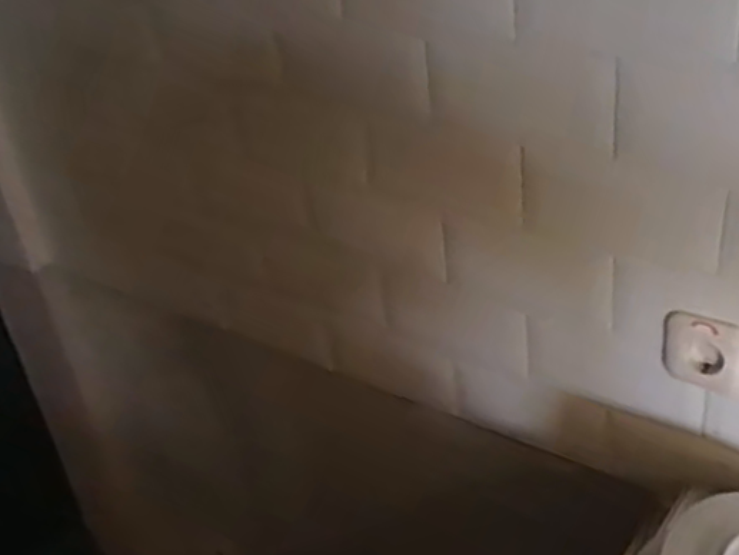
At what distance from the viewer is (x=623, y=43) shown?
29.23 inches

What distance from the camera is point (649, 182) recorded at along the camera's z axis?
79.3cm

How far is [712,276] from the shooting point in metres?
0.80

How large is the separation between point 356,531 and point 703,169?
0.76 metres

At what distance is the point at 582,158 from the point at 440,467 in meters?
0.54

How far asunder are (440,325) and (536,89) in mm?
409

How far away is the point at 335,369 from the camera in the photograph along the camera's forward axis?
1.24 m

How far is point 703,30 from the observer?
694mm

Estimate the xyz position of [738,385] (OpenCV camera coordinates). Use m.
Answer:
(0.353, 0.104, 0.840)

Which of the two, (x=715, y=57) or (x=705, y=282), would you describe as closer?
(x=715, y=57)

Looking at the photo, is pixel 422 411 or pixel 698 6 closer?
pixel 698 6

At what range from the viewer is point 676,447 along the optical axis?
3.031ft

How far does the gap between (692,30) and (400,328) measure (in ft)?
1.99

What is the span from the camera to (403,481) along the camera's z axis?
124.1 cm

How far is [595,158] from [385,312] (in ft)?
1.49

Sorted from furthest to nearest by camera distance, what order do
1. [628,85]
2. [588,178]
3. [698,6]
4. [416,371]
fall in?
[416,371], [588,178], [628,85], [698,6]

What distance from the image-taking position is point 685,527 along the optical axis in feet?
2.55

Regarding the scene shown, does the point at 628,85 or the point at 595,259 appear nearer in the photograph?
the point at 628,85

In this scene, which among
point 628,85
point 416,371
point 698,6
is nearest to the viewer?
point 698,6

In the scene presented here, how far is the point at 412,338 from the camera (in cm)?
119.3

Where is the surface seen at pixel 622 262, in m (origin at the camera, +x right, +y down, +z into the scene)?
(0.244, -0.014, 0.852)

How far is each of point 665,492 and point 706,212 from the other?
0.33m

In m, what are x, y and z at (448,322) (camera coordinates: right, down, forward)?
(0.101, 0.057, 1.146)
